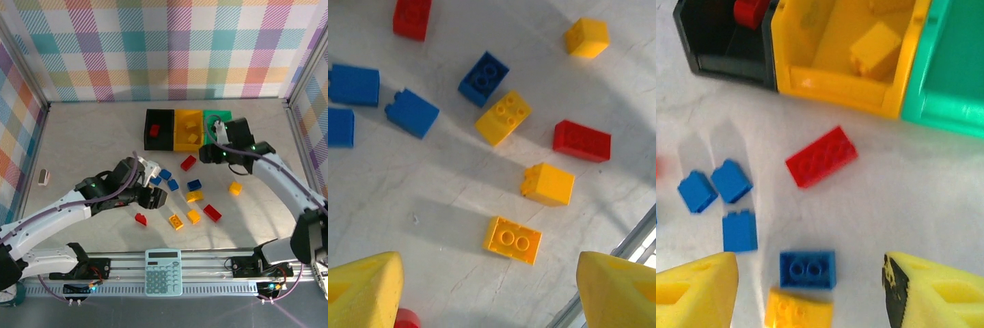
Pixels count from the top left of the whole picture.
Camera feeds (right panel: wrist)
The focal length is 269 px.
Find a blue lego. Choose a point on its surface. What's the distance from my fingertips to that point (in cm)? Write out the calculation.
Where the fingertips would meet: pixel (809, 266), depth: about 9.3 cm
Blue lego: pixel (808, 269), depth: about 23.6 cm
Ahead = object depth - fingertip depth = 23.6 - 9.3 = 14.3 cm
Right of the fingertips: about 0.2 cm
Down from the fingertips: about 5.7 cm
Total distance = sqrt(ahead^2 + right^2 + down^2) = sqrt(14.3^2 + 0.2^2 + 5.7^2) = 15.4 cm
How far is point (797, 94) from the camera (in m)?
0.262
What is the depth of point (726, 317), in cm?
8.3
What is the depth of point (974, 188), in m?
0.226
